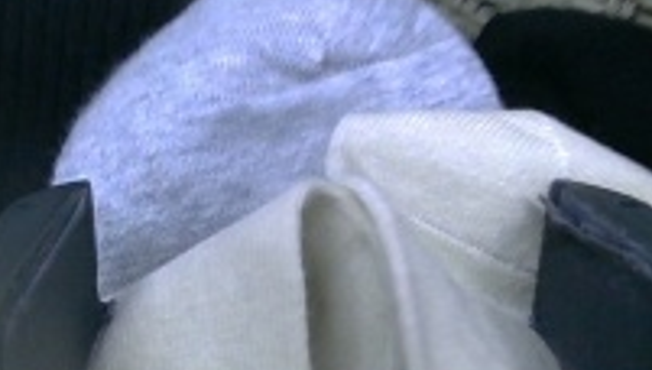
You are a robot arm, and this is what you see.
Measured from the camera, the surface at <102, 56> is 5 inches away.
The picture puts the surface at <617, 40> at a depth of 6 inches.
From the viewpoint of this photo, the surface at <30, 1> is 5 inches away.
The z-distance from the camera to the surface at <608, 92> is 5 inches.
